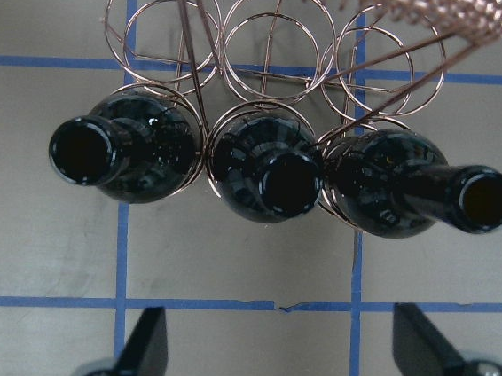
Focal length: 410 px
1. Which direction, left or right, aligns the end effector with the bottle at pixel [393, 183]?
Right.
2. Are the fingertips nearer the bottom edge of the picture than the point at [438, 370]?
No.
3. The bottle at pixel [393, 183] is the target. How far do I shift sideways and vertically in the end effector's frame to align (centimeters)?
7.2 centimeters right / 4.2 centimeters up.
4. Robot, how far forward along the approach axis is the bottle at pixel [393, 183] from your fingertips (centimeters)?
8.0 centimeters.
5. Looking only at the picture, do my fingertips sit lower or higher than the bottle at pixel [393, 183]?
Lower.
